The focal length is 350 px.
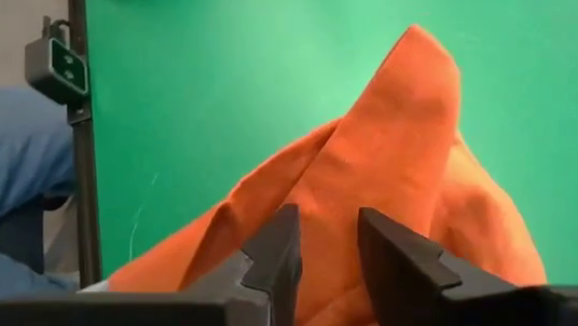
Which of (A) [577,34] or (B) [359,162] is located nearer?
(B) [359,162]

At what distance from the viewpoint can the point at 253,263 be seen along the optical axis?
6.8 cm

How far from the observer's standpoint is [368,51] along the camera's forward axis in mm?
328

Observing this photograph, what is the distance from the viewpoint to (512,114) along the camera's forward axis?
286 mm

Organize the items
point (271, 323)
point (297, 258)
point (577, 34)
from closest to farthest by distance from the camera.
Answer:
1. point (271, 323)
2. point (297, 258)
3. point (577, 34)

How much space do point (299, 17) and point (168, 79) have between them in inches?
5.69

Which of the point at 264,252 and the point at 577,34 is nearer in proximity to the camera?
the point at 264,252

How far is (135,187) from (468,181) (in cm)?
28.4

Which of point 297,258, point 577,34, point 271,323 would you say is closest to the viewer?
point 271,323

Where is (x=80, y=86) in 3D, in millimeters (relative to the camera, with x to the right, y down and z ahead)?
(-201, -74, 342)

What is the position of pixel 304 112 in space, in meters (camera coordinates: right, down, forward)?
(0.014, -0.045, 0.316)

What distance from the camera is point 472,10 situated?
32.6 cm

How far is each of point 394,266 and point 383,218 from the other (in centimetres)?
1.9

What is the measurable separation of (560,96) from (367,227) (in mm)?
291

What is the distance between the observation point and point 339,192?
109 mm

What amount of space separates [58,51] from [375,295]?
363 mm

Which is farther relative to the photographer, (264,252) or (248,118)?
(248,118)

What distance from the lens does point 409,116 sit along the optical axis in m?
0.105

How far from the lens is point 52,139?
78.5 cm

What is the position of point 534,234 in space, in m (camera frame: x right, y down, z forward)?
(0.182, 0.053, 0.252)

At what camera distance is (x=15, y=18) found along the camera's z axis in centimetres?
180.8

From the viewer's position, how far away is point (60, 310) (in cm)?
3.6

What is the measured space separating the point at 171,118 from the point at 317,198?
259 millimetres
